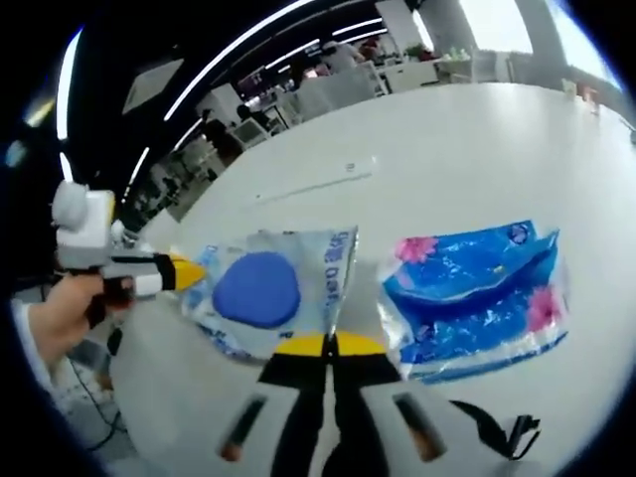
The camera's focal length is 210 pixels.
distance from camera to the surface at (371, 316), in cm? Reply in plain English. The depth is 14.7 cm.
Could you estimate how far the surface at (403, 332) is from the camera, in cm? Reply in plain English. Depth: 11.0 cm.
I want the one farther from the camera, the surface at (205, 313) or the surface at (292, 228). Reply in plain English. the surface at (292, 228)
How far does the surface at (464, 125) lie from the point of view of this shot, in cm? Reply in plain English. It's about 27.3 cm away.
Answer this for the image: the surface at (390, 190) closer to the camera than the surface at (294, 266)? Nope
